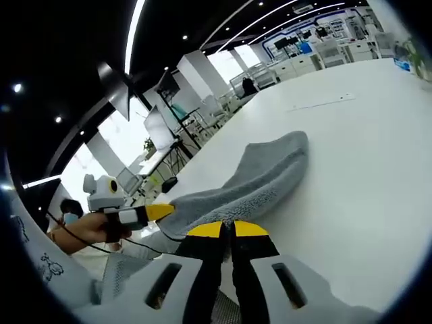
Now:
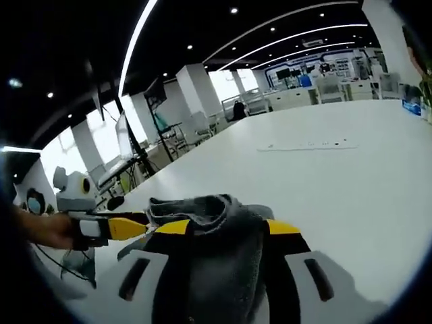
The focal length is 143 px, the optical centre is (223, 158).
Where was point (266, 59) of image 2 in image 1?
[261, 32]
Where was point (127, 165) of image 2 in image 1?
[168, 151]
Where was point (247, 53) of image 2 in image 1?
[241, 31]
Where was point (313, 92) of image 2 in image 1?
[315, 58]
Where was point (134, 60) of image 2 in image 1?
[133, 62]
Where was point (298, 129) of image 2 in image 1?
[311, 92]
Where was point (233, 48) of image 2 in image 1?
[227, 28]
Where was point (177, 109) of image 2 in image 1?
[186, 97]
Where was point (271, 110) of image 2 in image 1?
[278, 80]
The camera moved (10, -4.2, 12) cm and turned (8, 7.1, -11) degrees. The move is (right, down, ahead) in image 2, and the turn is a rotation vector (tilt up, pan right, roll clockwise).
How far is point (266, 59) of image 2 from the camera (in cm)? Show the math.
Match in image 1: (261, 32)
Lens distortion: too large to triangulate
Depth by eye ≈ 524.4 cm
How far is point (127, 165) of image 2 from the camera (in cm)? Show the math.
Match in image 1: (168, 151)
Lens distortion: too large to triangulate
Depth by eye ≈ 60.1 cm
